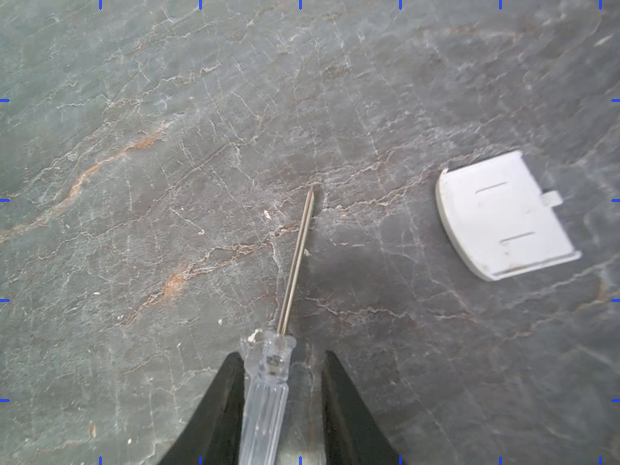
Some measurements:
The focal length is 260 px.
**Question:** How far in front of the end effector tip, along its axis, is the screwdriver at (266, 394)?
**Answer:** 1.2 cm

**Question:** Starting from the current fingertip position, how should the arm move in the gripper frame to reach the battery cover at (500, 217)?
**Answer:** right 9.8 cm; up 3.7 cm; forward 4.1 cm

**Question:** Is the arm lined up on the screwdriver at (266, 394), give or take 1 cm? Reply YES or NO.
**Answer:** NO

